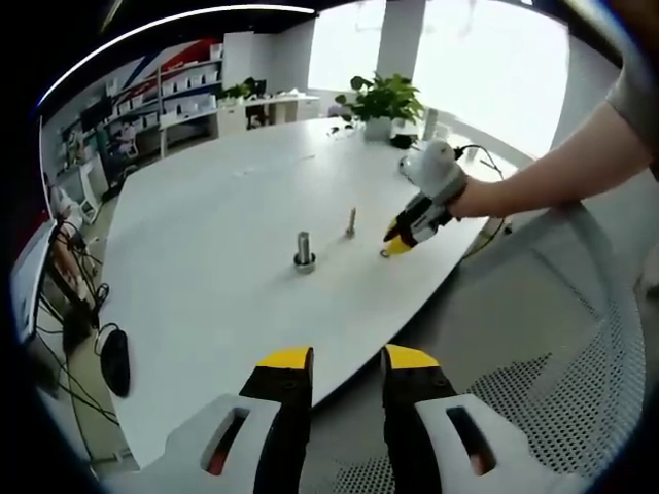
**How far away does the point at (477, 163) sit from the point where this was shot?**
About 1007 mm.

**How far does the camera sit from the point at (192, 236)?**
About 381 mm.

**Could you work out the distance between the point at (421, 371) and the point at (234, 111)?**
About 3315 mm.

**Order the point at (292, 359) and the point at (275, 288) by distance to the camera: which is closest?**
The point at (292, 359).

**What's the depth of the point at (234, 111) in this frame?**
About 2276 mm.

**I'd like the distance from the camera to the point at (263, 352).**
About 245 mm.

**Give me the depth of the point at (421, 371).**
About 79 mm.

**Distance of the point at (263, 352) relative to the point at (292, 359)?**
About 191 mm.

